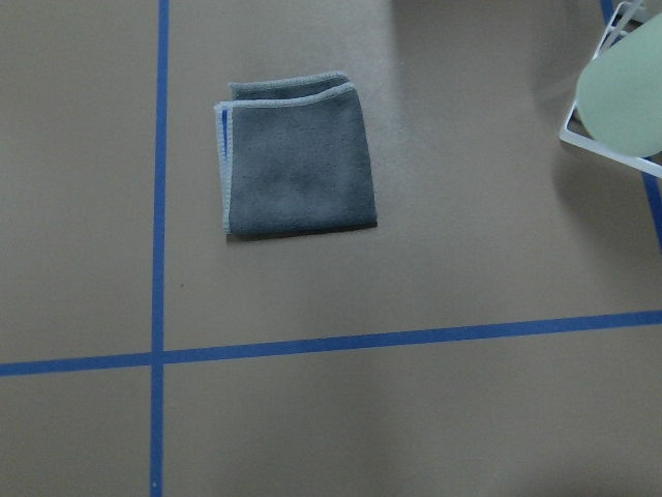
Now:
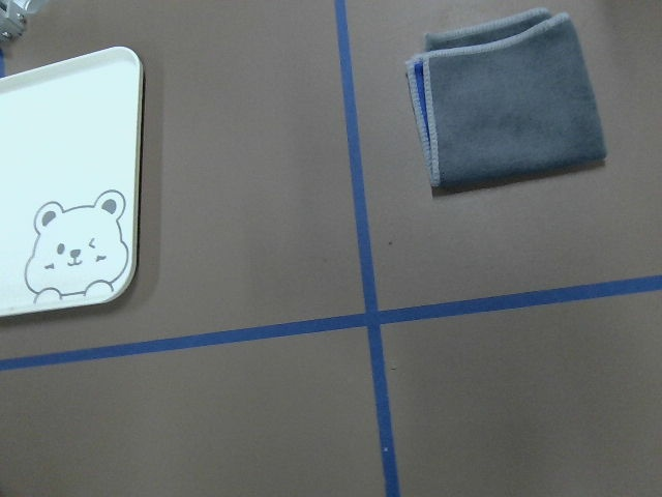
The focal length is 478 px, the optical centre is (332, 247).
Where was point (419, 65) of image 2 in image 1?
[225, 112]
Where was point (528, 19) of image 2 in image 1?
[327, 80]
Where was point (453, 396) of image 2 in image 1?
[221, 434]
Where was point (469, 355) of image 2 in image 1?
[239, 397]
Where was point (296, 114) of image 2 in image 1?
[106, 145]
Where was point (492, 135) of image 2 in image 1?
[282, 189]
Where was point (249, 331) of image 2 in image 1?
[36, 365]
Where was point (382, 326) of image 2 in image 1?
[165, 366]
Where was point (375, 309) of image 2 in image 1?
[161, 348]
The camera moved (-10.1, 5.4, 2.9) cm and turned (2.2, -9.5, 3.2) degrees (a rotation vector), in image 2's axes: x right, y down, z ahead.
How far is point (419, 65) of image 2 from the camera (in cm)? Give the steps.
In image 1: (225, 112)
Lens distortion: small
With the camera's turn undone = (225, 112) rotated by (-2.2, 9.5, -3.2) degrees = (300, 138)
Disparity in x = 300 - 419 = -119 px
Pixels from centre = 300 - 332 = -32 px
Depth = (focal length * move right - pixels from centre * move ahead) / disparity = (478 * (-10.1) - (-32) * 2.9) / (-119) = (-4827.8 - (-92.8)) / (-119) = -4735 / (-119) = 39.8 cm
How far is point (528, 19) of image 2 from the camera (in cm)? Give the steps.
In image 1: (327, 80)
Lens distortion: small
With the camera's turn undone = (327, 80) rotated by (-2.2, 9.5, -3.2) degrees = (398, 97)
Disparity in x = 398 - 528 = -130 px
Pixels from centre = 398 - 332 = 66 px
Depth = (focal length * move right - pixels from centre * move ahead) / disparity = (478 * (-10.1) - 66 * 2.9) / (-130) = (-4827.8 - 191.4) / (-130) = -5019.2 / (-130) = 38.6 cm
